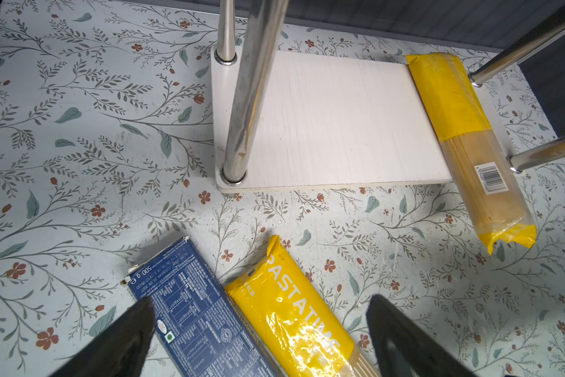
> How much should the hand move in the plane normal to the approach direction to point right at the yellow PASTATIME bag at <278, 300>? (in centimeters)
Right by 2.3 centimeters / down by 14.3 centimeters.
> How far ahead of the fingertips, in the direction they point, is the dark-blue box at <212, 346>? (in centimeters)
~6.9 centimeters.
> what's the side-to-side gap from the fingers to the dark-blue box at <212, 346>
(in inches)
Left by 1.9 inches.
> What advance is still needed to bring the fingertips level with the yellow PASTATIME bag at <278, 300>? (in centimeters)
~11.0 centimeters.
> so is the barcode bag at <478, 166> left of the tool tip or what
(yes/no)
No.
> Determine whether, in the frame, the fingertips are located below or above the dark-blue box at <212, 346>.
Above.
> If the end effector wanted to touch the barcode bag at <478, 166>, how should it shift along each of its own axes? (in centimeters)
Right by 30.3 centimeters / down by 2.7 centimeters / forward by 21.2 centimeters.
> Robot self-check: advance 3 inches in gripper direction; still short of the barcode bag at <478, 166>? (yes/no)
Yes.
